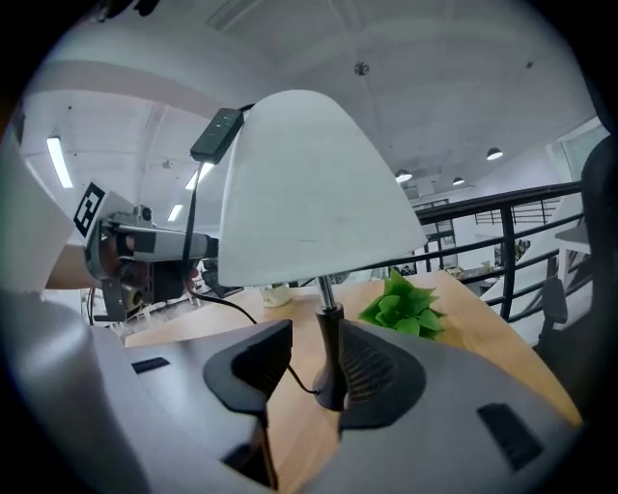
Give me the range from the camera to the green plant near (401, 304). Tell me briefly.
Answer: About 23.6 centimetres from the camera.
Can you tell how far the thin stem near (328, 314) is from the camera? Tell me briefly.
Answer: The camera is 16.9 centimetres from the thin stem near (328, 314).
Quick one: depth of the spot at pixel (292, 296)? Tell me briefly.
Answer: Approximately 70.3 centimetres.
For this image, is the camera closer to the spot at pixel (315, 325) or not, when compared with the spot at pixel (361, 300)? (yes/no)
Answer: yes
Please compute the straight-line distance between the green plant near (401, 304) and the thin stem near (328, 314). Tell me briefly.
Answer: Around 16.0 centimetres, point to point.
Estimate how far from the lens the spot at pixel (229, 307) is. Tell me briefly.
Answer: The depth is 70.2 centimetres.
